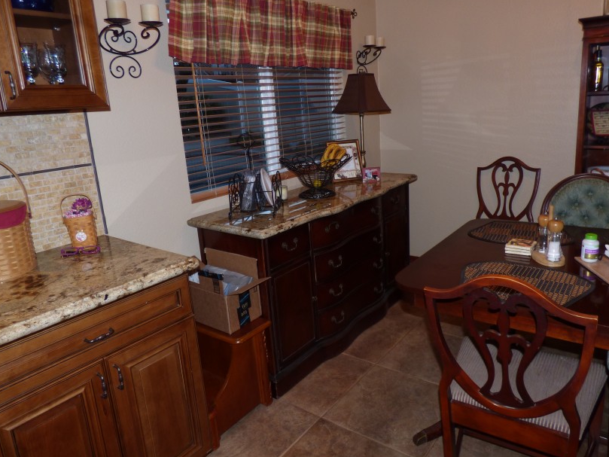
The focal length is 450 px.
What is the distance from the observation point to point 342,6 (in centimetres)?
325

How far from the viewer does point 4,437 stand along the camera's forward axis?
1265 mm

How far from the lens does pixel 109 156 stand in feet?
6.68

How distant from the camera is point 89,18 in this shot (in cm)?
161

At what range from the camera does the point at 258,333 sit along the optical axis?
2.15 meters

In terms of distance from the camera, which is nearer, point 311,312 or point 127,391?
point 127,391

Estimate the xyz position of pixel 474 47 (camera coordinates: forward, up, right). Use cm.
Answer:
(319, 133, 125)

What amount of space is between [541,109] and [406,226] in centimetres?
124

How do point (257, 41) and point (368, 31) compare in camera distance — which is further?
point (368, 31)

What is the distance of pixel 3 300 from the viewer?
1.39 metres

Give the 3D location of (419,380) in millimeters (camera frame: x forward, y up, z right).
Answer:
(2391, -814, 620)

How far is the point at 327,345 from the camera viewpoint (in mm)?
2563

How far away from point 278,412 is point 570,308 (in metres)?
1.46

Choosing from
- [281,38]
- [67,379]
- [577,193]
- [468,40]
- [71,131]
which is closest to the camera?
[67,379]

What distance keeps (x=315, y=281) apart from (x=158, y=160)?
39.8 inches

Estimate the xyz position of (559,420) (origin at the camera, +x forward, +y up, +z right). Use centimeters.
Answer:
(135, -59, 79)

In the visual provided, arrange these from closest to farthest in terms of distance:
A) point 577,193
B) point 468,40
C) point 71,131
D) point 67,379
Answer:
point 67,379, point 71,131, point 577,193, point 468,40

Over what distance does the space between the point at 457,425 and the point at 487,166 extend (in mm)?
2189

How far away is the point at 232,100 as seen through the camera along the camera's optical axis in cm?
256

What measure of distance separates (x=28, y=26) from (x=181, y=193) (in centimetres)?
101

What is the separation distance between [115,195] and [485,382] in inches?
67.7

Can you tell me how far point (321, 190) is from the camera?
2.70 metres

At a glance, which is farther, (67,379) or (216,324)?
(216,324)
